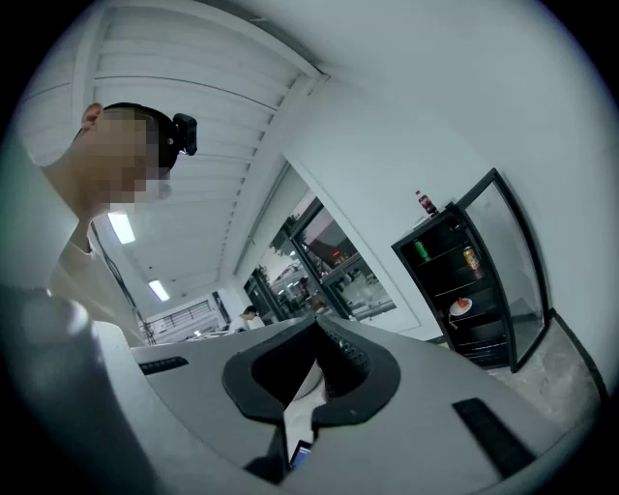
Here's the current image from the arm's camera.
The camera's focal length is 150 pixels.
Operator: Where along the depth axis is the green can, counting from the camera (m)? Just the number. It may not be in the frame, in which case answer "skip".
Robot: 0.72
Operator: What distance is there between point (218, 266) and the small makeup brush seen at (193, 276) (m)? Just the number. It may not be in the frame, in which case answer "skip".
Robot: skip
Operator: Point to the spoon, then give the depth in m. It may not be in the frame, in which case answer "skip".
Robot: skip
